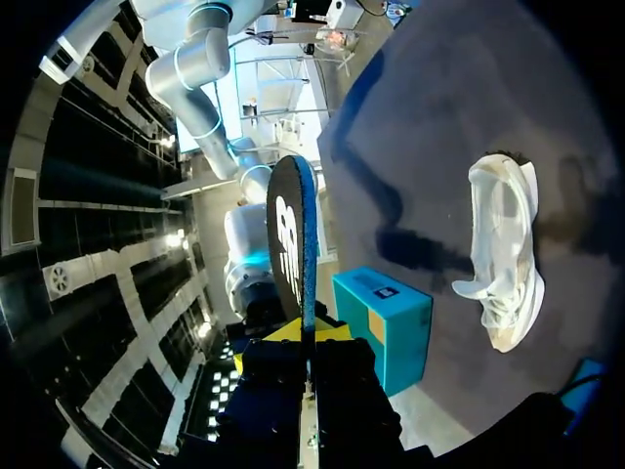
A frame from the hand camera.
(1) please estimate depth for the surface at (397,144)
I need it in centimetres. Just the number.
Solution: 43.2
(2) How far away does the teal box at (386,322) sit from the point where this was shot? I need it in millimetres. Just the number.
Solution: 388
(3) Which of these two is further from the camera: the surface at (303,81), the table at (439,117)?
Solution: surface at (303,81)
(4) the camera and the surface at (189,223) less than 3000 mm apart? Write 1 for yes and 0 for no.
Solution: 0
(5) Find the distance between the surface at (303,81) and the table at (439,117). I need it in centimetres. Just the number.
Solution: 312.1
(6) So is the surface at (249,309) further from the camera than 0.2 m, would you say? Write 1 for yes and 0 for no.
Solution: 1
